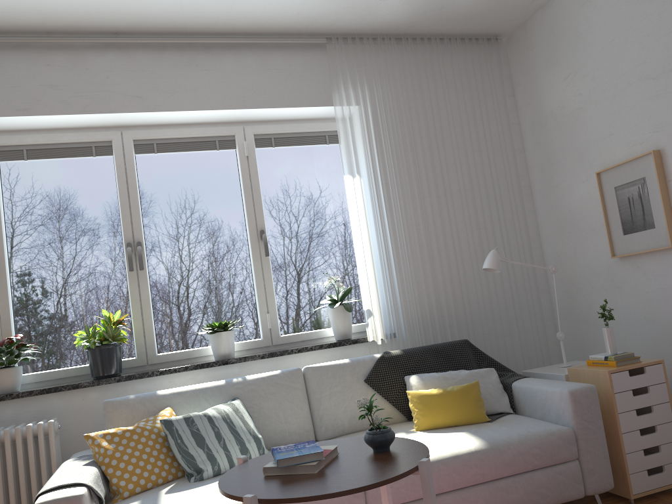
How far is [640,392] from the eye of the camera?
307 centimetres

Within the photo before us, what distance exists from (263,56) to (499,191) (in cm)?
180

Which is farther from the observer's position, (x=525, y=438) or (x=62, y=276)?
(x=62, y=276)

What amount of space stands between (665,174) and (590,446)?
4.85 feet

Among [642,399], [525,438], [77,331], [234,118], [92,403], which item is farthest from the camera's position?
[234,118]

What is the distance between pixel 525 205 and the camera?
13.5ft

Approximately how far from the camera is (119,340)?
3320mm

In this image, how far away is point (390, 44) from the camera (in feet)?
12.8

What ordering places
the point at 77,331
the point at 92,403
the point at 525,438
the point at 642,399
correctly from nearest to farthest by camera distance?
the point at 525,438 → the point at 642,399 → the point at 92,403 → the point at 77,331

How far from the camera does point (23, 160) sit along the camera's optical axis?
3.45 meters

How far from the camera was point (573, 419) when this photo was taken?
2719 mm

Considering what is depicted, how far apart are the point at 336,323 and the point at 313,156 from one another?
46.0 inches

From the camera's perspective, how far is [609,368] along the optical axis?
2.89m

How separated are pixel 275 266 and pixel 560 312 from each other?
6.47 ft

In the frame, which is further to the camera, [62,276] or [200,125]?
[200,125]

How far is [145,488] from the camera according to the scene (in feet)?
8.23

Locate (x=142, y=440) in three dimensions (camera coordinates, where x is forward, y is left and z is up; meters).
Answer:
(2.63, 0.88, -0.81)

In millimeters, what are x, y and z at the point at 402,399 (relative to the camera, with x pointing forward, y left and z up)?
(3223, -369, -760)

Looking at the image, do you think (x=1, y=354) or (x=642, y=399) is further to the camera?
(x=1, y=354)

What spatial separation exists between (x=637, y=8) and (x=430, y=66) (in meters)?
1.27

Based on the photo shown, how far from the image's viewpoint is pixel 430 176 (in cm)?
386

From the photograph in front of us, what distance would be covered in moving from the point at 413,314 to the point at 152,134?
6.55 ft

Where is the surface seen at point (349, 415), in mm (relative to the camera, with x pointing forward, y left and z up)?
(3139, -73, -825)
